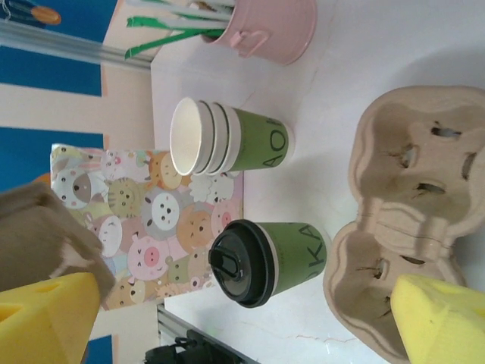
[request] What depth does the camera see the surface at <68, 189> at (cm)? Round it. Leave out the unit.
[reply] 34
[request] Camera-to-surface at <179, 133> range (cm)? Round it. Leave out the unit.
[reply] 37
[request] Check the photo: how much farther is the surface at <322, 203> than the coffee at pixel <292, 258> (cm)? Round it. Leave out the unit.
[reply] 6
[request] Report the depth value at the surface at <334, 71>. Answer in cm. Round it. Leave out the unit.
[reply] 34
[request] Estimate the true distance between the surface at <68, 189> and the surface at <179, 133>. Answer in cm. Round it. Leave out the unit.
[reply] 14
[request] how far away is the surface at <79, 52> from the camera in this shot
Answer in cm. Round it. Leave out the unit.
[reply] 80
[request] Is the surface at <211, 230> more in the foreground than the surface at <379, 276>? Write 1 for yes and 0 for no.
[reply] 0
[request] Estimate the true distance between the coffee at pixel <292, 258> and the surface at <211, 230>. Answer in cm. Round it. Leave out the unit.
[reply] 18
